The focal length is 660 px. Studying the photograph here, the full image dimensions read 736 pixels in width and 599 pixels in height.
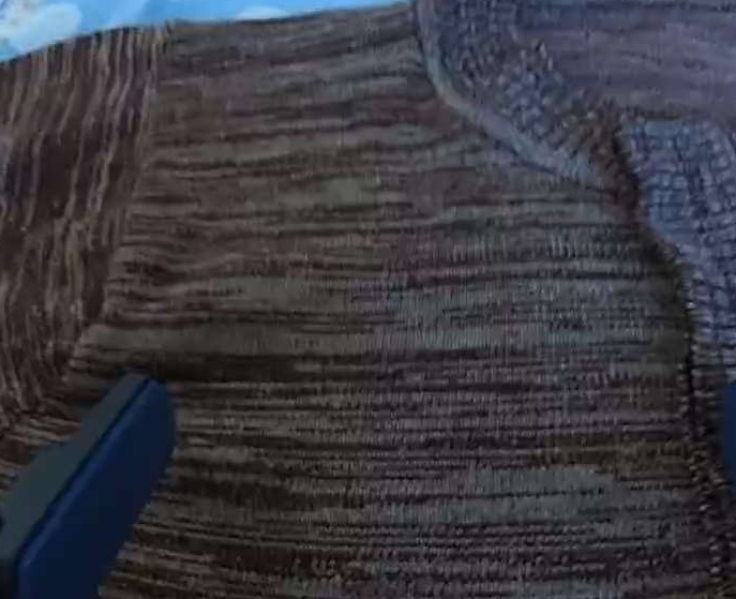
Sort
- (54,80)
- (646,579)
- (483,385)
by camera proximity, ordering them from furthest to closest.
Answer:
(54,80) → (483,385) → (646,579)

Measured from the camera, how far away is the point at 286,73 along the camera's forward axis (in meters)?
0.177

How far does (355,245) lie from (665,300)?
6.7 cm

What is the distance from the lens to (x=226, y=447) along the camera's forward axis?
0.120 meters

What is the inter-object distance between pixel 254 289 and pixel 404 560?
0.208 feet

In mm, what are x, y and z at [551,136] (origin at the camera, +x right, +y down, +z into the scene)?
(45, -39, 152)

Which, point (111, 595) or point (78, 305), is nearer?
point (111, 595)

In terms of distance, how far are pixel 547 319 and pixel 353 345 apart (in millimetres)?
39

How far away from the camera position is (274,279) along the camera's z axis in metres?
0.139

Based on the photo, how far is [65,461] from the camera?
84mm

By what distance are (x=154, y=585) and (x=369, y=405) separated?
2.08 inches

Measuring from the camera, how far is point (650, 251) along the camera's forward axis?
0.427ft

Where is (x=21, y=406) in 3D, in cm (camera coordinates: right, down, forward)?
(-7.4, 2.5, 12.5)

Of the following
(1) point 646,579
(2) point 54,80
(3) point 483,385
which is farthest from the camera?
(2) point 54,80

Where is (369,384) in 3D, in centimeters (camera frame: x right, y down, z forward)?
(0.0, 1.6, 12.4)

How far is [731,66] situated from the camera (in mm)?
157

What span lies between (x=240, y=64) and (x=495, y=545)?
14.6cm

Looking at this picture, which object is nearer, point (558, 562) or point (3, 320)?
point (558, 562)

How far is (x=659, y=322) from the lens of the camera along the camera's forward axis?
0.122 metres

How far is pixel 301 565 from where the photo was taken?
107mm

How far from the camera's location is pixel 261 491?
115 millimetres

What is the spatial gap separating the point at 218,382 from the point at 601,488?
0.075 meters
